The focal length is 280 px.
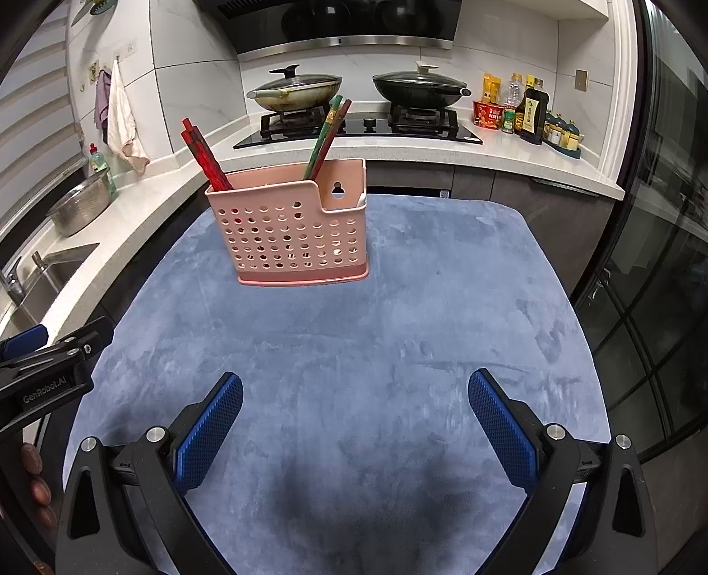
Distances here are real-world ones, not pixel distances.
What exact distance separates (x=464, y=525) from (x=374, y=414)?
139 millimetres

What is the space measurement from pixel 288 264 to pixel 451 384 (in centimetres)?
24.0

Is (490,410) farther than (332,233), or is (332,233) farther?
(332,233)

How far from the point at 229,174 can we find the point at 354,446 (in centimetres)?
34.7

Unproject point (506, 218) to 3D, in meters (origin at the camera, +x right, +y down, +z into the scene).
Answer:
(0.293, -0.135, 0.474)

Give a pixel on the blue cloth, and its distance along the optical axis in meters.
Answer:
[354,354], 0.292 meters

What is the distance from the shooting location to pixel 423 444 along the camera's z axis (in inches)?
8.58

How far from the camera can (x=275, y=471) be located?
20.6 cm

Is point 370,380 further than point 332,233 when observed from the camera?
No

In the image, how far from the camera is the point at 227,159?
2.214 feet

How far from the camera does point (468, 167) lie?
65.5cm

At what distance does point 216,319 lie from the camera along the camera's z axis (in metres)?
0.336

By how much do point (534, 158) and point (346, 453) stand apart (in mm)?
861

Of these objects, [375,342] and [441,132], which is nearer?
[375,342]

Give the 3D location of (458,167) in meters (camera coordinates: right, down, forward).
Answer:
(0.277, -0.322, 0.659)

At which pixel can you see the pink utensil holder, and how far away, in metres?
(289, 231), 0.312 metres

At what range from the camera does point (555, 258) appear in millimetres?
815

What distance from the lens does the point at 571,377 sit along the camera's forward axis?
241 millimetres

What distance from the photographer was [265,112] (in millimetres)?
1068
